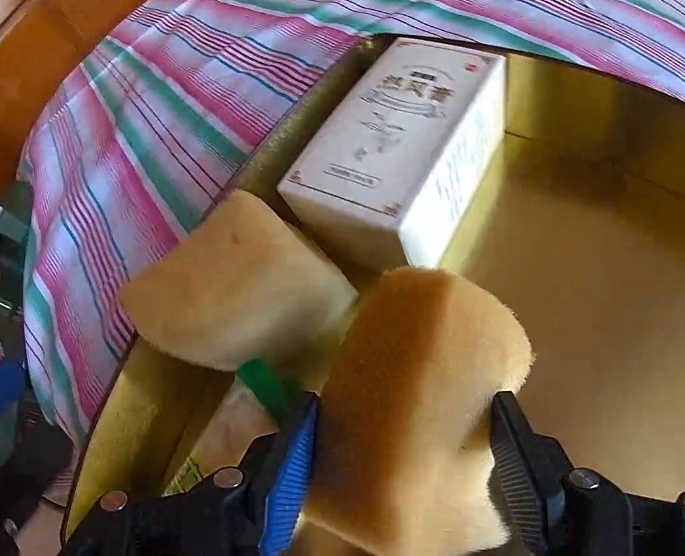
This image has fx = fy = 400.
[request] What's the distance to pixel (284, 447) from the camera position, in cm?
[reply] 9.0 cm.
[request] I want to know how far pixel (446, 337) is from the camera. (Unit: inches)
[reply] 3.8 in.
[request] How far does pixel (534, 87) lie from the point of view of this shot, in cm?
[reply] 14.8 cm.
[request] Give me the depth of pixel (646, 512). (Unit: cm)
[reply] 5.5 cm.
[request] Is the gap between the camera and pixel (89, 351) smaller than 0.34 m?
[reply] Yes.
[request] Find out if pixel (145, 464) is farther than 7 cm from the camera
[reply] Yes.
